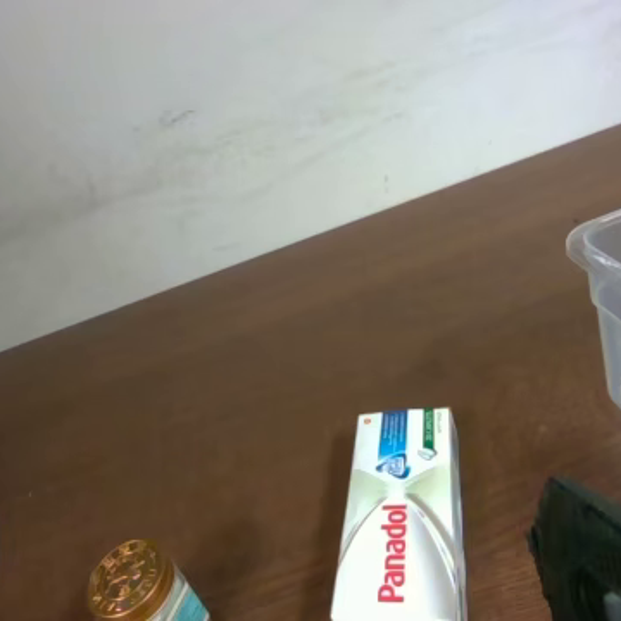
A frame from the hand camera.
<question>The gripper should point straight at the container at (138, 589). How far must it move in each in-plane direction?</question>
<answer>Left 0.052 meters and down 0.131 meters.</answer>
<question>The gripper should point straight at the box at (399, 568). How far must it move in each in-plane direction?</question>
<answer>Right 0.056 meters and down 0.127 meters.</answer>
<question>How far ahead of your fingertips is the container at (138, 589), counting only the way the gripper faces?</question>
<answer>Roughly 0.085 meters.</answer>
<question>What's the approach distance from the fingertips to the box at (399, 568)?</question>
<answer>Roughly 0.092 meters.</answer>
